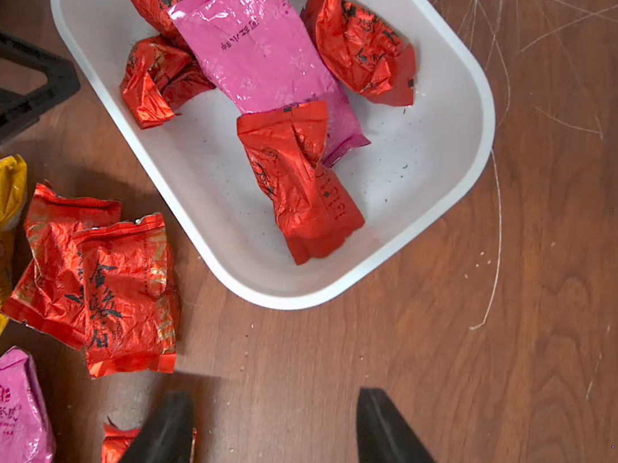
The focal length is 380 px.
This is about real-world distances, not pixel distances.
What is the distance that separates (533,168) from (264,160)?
17.2cm

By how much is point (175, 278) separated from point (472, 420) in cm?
20.6

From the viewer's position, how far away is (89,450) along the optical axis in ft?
0.85

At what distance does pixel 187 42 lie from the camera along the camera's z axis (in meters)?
0.23

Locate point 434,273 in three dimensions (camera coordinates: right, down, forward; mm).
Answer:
(78, 23, 254)

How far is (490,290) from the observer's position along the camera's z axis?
253mm

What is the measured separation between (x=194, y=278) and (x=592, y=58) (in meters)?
0.29

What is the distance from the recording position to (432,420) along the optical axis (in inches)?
9.95

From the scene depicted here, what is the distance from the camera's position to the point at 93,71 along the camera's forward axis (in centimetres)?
20.1

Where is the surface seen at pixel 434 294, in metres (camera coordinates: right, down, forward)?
(0.078, 0.036, 0.253)

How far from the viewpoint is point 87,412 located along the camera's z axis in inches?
10.29

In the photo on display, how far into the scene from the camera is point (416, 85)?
9.16 inches

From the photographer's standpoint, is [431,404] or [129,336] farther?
[431,404]

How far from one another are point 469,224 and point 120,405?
257 mm

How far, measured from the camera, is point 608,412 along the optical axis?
251mm

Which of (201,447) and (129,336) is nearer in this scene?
(129,336)

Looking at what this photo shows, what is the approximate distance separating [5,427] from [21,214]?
13.1cm

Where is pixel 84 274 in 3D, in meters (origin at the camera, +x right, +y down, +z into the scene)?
(-0.134, 0.023, 0.221)

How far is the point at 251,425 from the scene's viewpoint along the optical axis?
256mm

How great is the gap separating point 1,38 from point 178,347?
0.651ft

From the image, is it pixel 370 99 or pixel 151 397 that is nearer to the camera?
pixel 370 99
